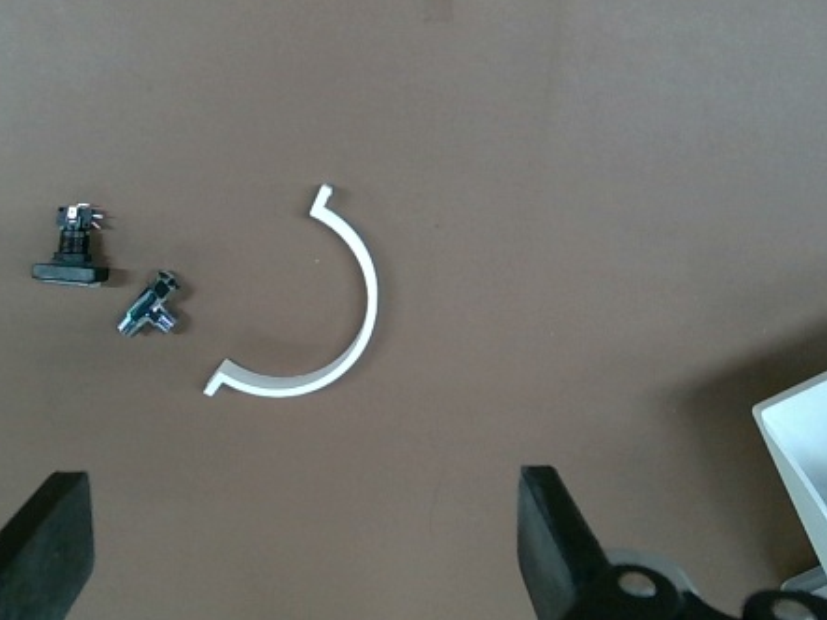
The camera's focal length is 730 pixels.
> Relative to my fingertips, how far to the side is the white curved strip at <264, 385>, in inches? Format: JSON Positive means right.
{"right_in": -2.5}
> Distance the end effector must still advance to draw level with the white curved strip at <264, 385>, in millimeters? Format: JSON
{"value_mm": 412}
